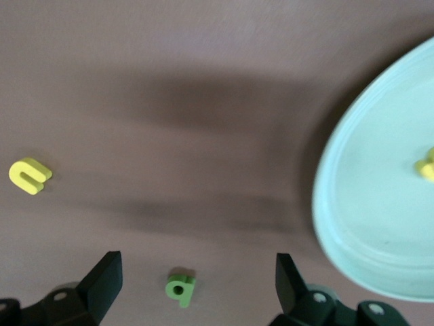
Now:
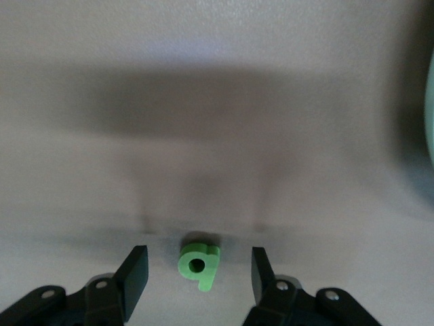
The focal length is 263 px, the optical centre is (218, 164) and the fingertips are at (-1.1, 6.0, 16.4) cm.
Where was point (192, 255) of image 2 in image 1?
[175, 282]
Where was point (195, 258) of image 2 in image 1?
[177, 285]
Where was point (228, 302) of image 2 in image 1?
[201, 315]
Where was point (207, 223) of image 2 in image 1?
[187, 262]
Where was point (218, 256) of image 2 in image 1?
[193, 285]
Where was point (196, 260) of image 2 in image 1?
[177, 286]
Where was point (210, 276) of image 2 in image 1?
[187, 298]
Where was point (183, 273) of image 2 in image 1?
[169, 294]
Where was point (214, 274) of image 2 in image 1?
[190, 296]
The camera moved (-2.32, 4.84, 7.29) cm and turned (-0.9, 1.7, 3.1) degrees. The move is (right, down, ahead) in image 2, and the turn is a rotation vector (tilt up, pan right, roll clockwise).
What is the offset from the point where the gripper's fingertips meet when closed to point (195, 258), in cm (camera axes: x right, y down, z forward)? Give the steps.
Same point in image 1: (177, 285)
Lens distortion: small
With the camera's turn undone = (177, 285) rotated by (0.9, -1.7, -3.1) degrees = (176, 283)
Disparity in y = 283 − 258 = 25 px
Pixels from centre = 283 − 164 = 119 px
Depth = (focal length × move down − pixels from centre × move ahead) ÷ disparity = (263 × 4.84 − 119 × 7.29) ÷ 25 = (1272.92 − 867.51) ÷ 25 = 405.41 ÷ 25 = 16.2 cm
Right of the camera = (x − centre x) × depth ÷ focal length = (195 − 218) × 16.2 ÷ 263 = -1.4 cm
Down from the camera = (y − centre y) × depth ÷ focal length = (258 − 164) × 16.2 ÷ 263 = 5.8 cm
From the fingertips = (right, down, depth) − fingertips = (-1.4, 5.8, 16.2) − (-1.1, 6.0, 16.4) = (-0.3, -0.2, -0.2) cm
Would closing now pinch that exact spot? yes
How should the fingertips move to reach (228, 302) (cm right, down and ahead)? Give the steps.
Same point in image 1: (201, 315)
Lens distortion: small
With the camera's turn undone = (201, 315) rotated by (0.9, -1.7, -3.1) degrees = (201, 311)
Disparity in x = 201 − 228 = -27 px
Pixels from centre = 201 − 218 = -17 px
Depth = (focal length × move right − pixels from centre × move ahead) ÷ disparity = (263 × (-2.32) − (-17) × 7.29) ÷ (-27) = (-610.16 − (-123.93)) ÷ (-27) = -486.23 ÷ (-27) = 18.0 cm
Right of the camera = (x − centre x) × depth ÷ focal length = (228 − 218) × 18.0 ÷ 263 = 0.7 cm
Down from the camera = (y − centre y) × depth ÷ focal length = (302 − 164) × 18.0 ÷ 263 = 9.4 cm
From the fingertips = (right, down, depth) − fingertips = (0.7, 9.4, 18.0) − (-1.1, 6.0, 16.4) = (1.8, 3.4, 1.6) cm
Would closing now pinch that exact spot? no
